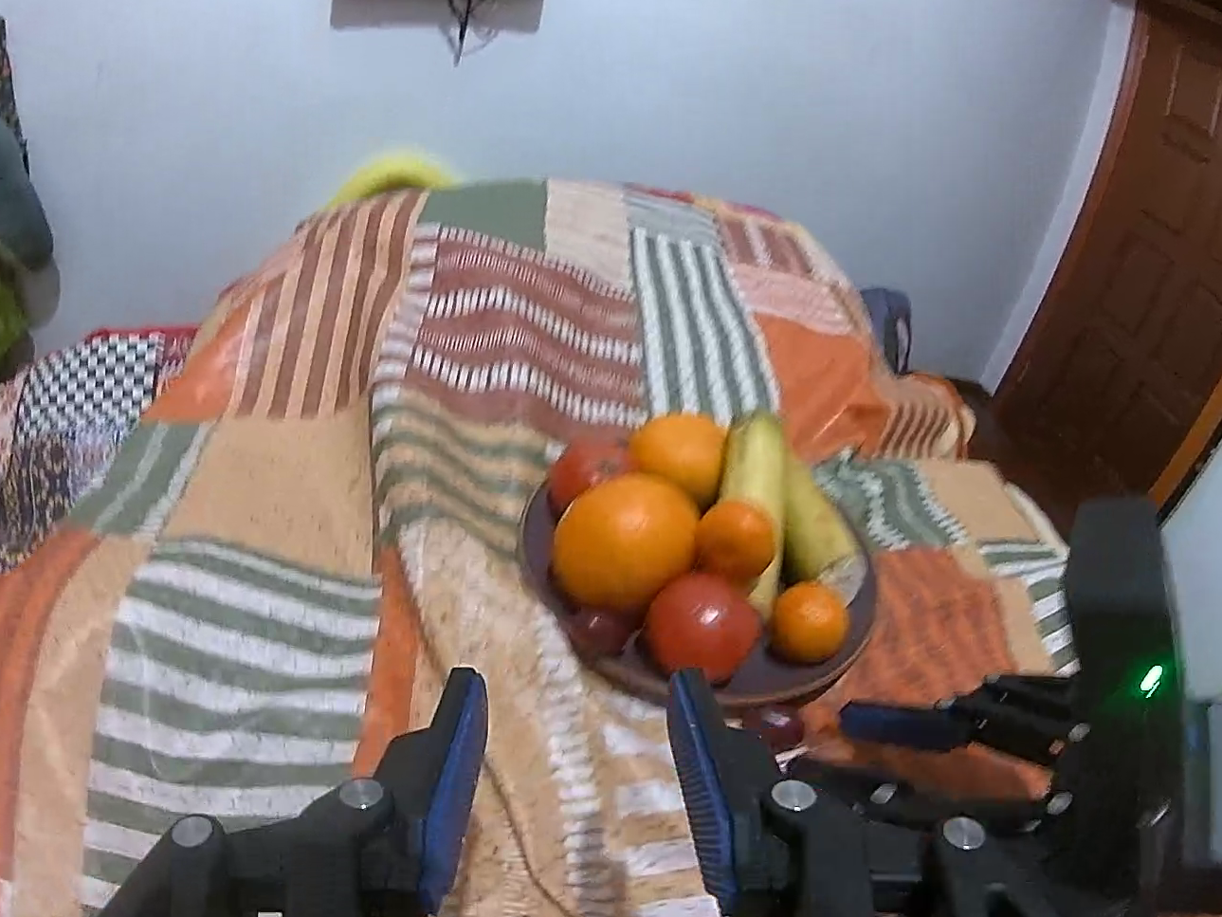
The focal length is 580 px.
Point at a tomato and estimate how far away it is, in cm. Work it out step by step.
Pixel: (702, 624)
Opposite edges: (665, 671), (733, 586)
Size in the image = √((733 − 665)² + (671 − 586)²) = 109 px
Real size ≈ 4.4 cm
Depth = focal length × real size ÷ size in the image = 580 × 4.4 ÷ 109 = 23.4 cm
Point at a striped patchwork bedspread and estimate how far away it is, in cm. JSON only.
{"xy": [271, 563], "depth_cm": 25.2}
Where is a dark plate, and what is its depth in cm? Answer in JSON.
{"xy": [766, 679], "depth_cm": 24.1}
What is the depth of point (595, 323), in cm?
43.3
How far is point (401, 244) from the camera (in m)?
0.40
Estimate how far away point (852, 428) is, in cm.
40.9
